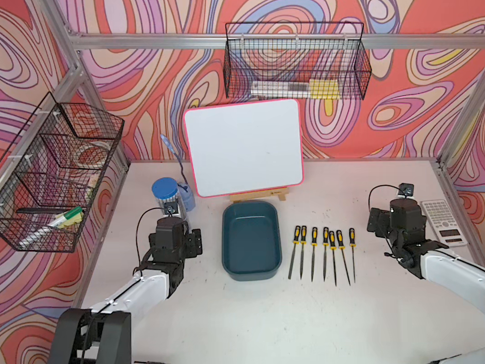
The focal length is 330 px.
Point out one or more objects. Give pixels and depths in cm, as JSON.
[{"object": "white board pink frame", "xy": [249, 147], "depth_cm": 104.5}, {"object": "yellow item in basket", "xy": [327, 86], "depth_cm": 92.4}]
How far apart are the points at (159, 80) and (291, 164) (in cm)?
48.0
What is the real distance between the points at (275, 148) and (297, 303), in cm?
46.8
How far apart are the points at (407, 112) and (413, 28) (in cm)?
28.3
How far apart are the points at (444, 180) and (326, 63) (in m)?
0.611
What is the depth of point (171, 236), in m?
0.695
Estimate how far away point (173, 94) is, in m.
1.057
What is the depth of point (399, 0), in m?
0.858
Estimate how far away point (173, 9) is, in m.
0.869
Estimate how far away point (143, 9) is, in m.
0.866
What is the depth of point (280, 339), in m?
0.835
